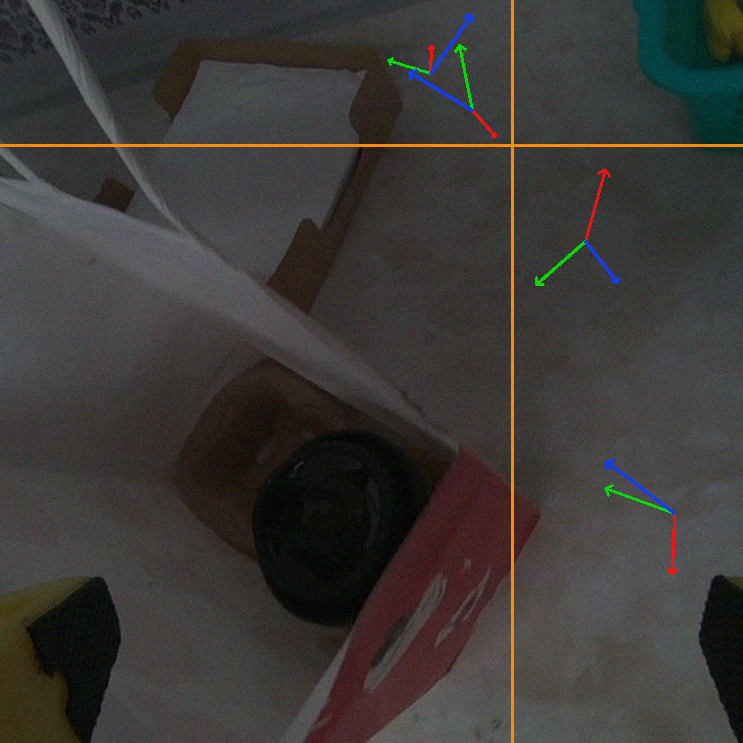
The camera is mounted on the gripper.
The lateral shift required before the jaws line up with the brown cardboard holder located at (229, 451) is 0.114 m left.
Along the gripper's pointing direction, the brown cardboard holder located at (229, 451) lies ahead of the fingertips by 0.265 m.
